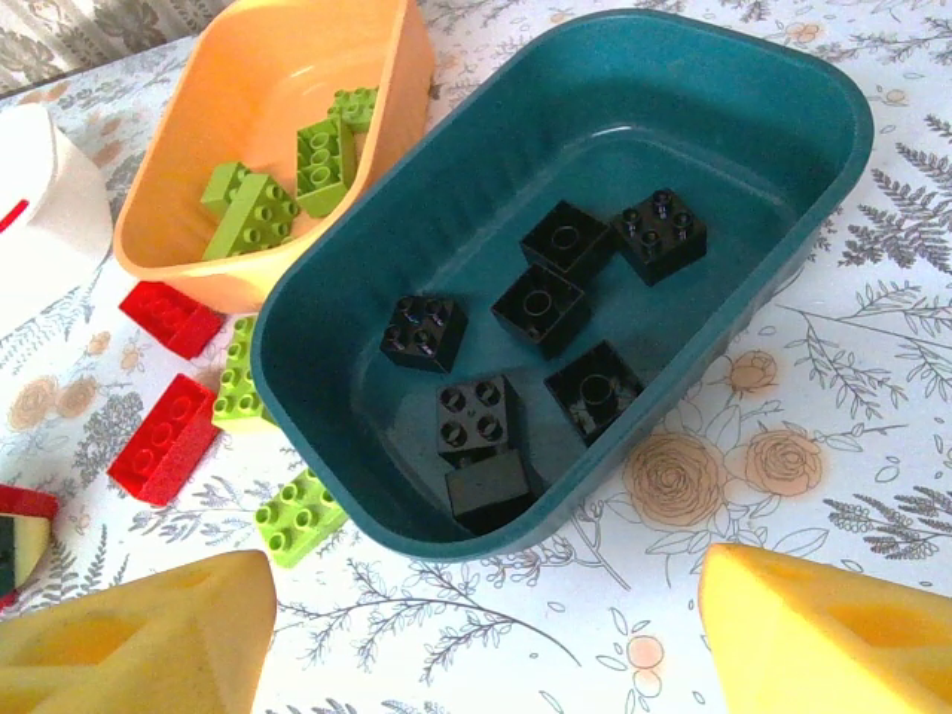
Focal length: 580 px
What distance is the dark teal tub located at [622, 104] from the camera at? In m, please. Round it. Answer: 0.30m
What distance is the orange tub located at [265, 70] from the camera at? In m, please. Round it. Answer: 0.43m
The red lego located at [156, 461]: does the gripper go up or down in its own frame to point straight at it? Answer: down
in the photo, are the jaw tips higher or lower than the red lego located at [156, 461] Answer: lower
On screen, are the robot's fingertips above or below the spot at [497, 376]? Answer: below
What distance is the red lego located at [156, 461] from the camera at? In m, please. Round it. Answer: 0.30m
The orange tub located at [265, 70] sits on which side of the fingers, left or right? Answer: left
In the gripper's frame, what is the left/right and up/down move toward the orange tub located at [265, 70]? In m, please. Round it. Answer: left by 0.16m, up by 0.08m
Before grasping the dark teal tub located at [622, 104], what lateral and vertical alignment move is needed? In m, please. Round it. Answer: right by 0.08m, up by 0.06m
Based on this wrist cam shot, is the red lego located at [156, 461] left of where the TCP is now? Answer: yep
